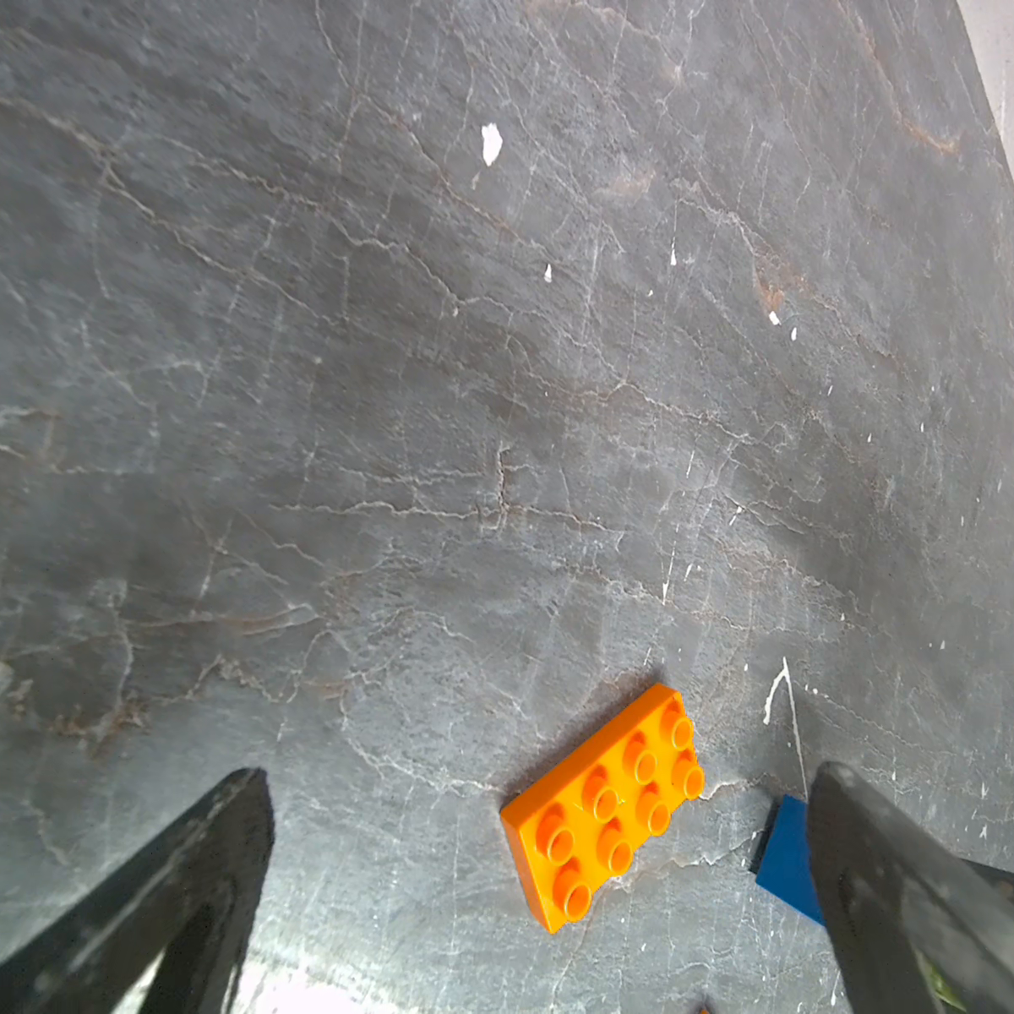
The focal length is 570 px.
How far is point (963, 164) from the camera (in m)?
0.332
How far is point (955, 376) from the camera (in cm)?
32.3
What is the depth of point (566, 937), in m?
0.162
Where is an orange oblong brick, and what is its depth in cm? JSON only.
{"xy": [587, 815], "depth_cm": 15.4}
